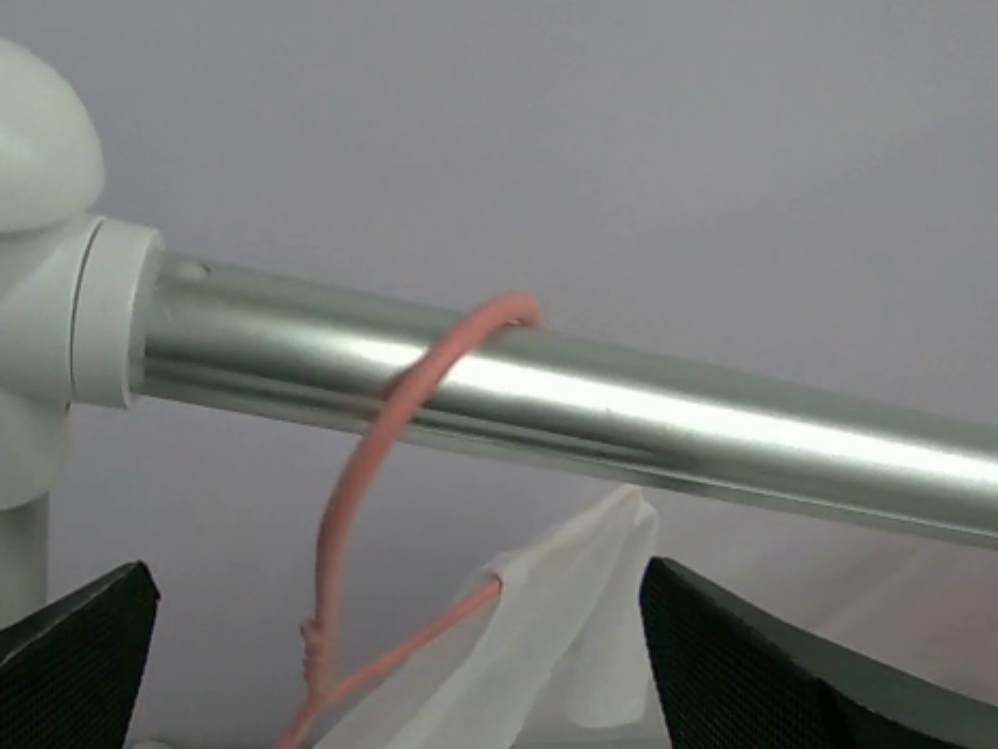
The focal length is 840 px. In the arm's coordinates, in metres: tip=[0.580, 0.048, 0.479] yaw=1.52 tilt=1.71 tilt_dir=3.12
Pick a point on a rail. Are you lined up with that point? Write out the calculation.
Rail: pixel (674, 419)
Going straight down, the gripper lands at: (393, 577)
Offset right in the image ≈ 0.029 m
Offset up in the image ≈ -0.009 m (measured in the arm's xy plane; from this camera angle, the point appears above the landing spot)
Image right, in the arm's axes = (cos(yaw), sin(yaw)) = (cos(1.52), sin(1.52)) = (0.051, 0.999)
Image up, in the arm's axes = (-sin(yaw), cos(yaw)) = (-0.999, 0.051)
Move = offset right * image right + offset up * image up = 0.029 * (0.051, 0.999) + (-0.009) * (-0.999, 0.051) = (0.010, 0.029) m
Goal = tip + move = (0.580, 0.048) + (0.010, 0.029) = (0.590, 0.077) m
Length of the move = sqrt(0.010^2 + 0.029^2) = 0.031 m
Lined up (within 0.02 m)? 0.031 >= 0.02, so no
